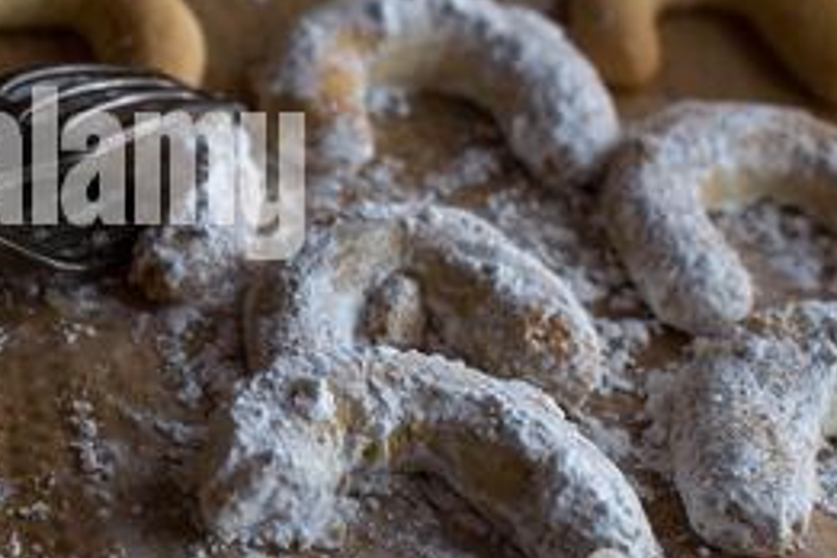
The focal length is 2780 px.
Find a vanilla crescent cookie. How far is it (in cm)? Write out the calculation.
Pixel: (415, 434)
Edges: (213, 428), (633, 492)
Size in pixels = √((633 − 213)² + (492 − 428)²) = 425 px
Real size ≈ 6.4 cm
Distance = focal length × real size / size in pixels = 2780 × 6.4 / 425 = 41.9 cm
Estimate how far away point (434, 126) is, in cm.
49.6
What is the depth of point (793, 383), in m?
0.446
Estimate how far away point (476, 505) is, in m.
0.424
